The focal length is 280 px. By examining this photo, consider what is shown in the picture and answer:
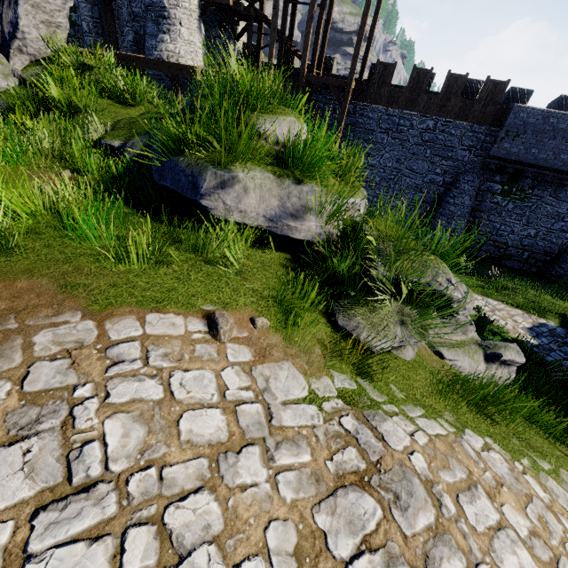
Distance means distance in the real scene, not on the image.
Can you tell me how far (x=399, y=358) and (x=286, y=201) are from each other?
2695 millimetres

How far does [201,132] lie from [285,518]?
160 inches

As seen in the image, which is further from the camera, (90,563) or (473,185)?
(473,185)

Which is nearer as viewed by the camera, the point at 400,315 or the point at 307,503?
the point at 307,503

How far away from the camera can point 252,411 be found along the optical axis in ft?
7.37

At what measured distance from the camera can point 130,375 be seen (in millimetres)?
2072

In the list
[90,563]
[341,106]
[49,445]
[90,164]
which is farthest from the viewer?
[341,106]

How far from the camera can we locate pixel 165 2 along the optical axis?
15.5 m

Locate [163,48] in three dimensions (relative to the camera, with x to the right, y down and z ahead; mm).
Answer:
(-6973, -13664, 16469)

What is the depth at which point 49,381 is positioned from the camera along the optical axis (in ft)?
6.35

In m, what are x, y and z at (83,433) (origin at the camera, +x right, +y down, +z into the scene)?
(-1.21, 0.90, 1.72)

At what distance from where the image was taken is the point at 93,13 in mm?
17703

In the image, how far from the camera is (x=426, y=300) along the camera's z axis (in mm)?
3592

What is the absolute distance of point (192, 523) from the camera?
153 cm

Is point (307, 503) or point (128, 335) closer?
point (307, 503)

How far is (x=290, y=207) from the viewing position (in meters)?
4.00

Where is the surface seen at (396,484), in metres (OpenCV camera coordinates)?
(0.82, 1.45, 2.06)

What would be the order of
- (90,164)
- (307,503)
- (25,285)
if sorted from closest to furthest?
(307,503)
(25,285)
(90,164)

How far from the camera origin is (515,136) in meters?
15.9

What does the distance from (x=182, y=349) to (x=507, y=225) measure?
22895mm

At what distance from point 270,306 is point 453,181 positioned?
19844 millimetres

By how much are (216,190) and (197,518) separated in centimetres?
324

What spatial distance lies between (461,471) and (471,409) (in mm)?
1501
